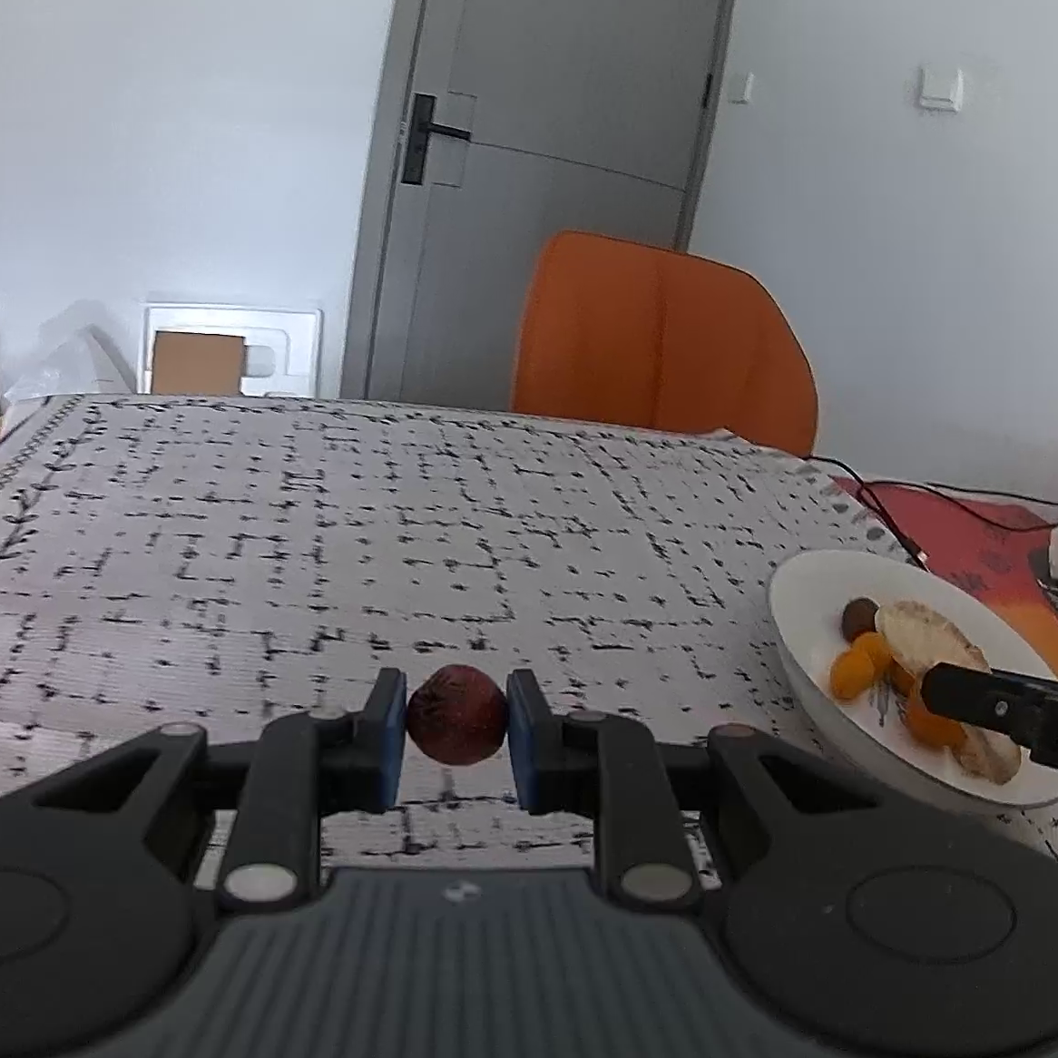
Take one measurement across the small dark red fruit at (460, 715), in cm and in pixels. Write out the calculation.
Real size ~ 2.0 cm
Edge pixels: (423, 752), (494, 682)
Size in the image = sqrt((494 - 423)**2 + (752 - 682)**2) = 100 px
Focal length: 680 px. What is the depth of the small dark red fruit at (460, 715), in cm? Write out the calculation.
Distance from the camera = focal length * real size / size in the image = 680 * 2.0 / 100 = 13.6 cm
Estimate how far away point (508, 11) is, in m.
1.306
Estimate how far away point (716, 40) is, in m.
1.389
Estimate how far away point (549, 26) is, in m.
1.340
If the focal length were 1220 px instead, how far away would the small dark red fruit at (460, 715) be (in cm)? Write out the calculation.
Distance from the camera = focal length * real size / size in the image = 1220 * 2.0 / 100 = 24.4 cm
